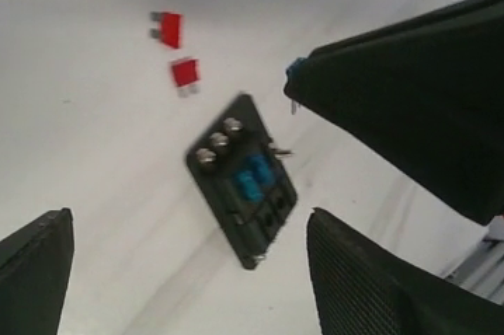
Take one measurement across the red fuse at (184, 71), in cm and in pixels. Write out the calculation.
Actual size ≈ 1.9 cm
Opposite edges: (183, 60), (188, 93)
Size in the image = sqrt((188 - 183)^2 + (93 - 60)^2) = 33 px
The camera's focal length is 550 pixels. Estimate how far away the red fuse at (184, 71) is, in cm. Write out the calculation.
Depth = focal length * actual size / size in the image = 550 * 1.9 / 33 = 31.7 cm
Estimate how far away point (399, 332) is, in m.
0.074
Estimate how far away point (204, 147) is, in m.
0.309
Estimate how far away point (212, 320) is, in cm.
30.9
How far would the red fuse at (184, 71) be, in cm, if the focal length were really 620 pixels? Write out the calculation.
Depth = focal length * actual size / size in the image = 620 * 1.9 / 33 = 35.7 cm
